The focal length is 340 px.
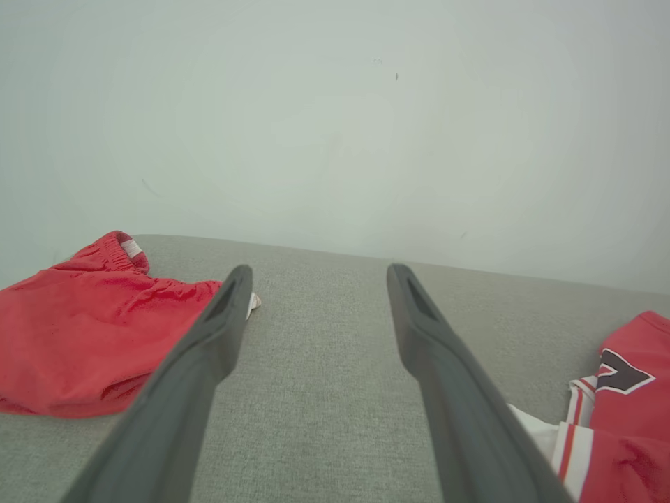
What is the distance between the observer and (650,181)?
62.7cm

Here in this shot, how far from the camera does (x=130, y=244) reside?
0.353 meters

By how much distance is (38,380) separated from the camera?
18.8 cm

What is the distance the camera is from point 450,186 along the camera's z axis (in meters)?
0.620

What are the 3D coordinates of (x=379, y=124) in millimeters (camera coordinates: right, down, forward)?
(74, -213, 576)

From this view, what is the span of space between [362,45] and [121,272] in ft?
1.570

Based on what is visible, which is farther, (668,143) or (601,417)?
(668,143)

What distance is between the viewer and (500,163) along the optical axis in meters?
0.607

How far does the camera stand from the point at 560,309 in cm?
41.9

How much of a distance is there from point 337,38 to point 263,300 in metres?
0.428

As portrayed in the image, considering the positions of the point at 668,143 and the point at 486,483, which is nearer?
the point at 486,483

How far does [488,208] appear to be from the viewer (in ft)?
2.091

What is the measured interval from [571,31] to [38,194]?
955mm

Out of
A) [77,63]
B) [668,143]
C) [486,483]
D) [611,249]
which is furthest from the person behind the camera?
[611,249]

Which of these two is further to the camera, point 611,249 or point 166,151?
point 611,249

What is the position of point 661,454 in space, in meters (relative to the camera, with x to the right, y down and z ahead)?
(0.196, 0.121, 0.193)

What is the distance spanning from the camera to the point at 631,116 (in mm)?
582

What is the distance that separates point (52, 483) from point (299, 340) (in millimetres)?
188

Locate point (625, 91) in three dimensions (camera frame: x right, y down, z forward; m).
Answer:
(0.480, -0.265, 0.566)

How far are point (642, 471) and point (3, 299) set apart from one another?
0.436 m

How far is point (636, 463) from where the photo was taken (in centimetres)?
19.2

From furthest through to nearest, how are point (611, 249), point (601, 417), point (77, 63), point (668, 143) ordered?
1. point (611, 249)
2. point (668, 143)
3. point (77, 63)
4. point (601, 417)

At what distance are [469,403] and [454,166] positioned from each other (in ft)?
1.964
